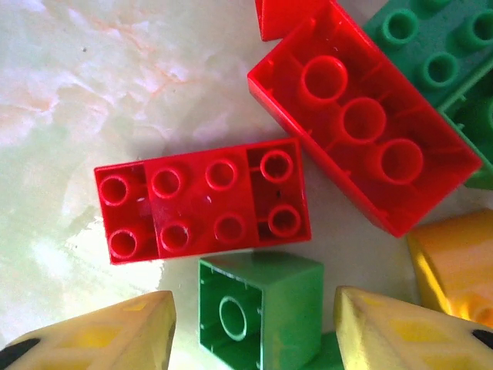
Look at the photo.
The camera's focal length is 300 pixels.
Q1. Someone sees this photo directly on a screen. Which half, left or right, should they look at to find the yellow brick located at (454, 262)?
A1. right

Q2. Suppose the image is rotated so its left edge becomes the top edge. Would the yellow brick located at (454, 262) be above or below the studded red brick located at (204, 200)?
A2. below

